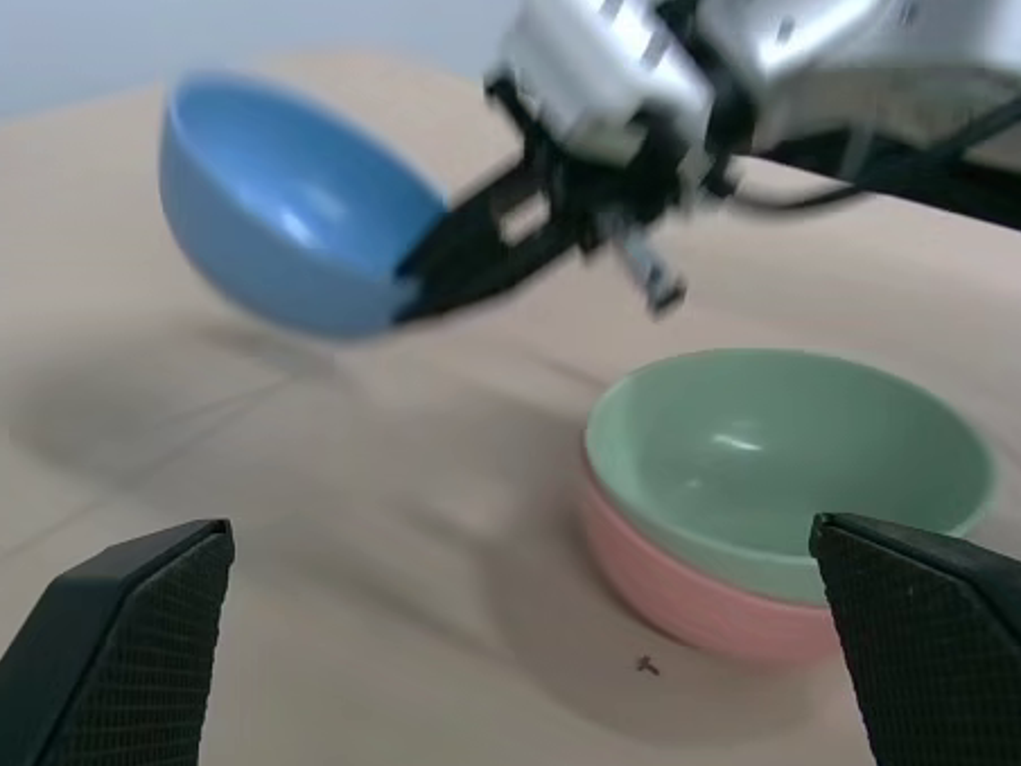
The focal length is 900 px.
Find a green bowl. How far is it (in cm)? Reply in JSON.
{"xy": [721, 448], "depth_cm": 36.0}
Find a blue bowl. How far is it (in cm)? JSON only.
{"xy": [269, 184], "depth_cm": 37.7}
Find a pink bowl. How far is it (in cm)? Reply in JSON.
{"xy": [692, 606], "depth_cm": 27.6}
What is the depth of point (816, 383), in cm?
34.4
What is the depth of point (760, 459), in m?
0.358
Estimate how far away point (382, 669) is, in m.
0.283
